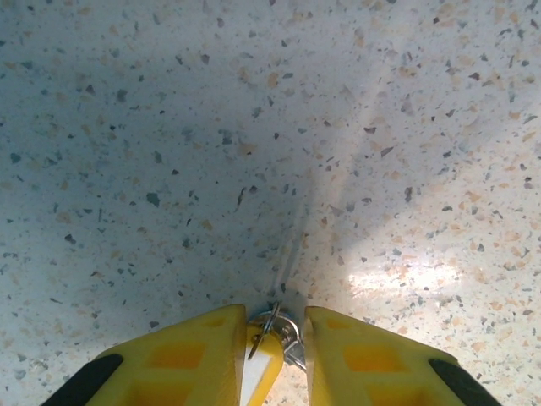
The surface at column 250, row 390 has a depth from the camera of 4 in.
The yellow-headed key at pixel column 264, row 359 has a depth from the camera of 4 in.
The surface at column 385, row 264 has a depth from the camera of 4 in.
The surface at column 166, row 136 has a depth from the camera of 4 in.
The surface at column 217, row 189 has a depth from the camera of 4 in.
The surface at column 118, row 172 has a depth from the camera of 4 in.
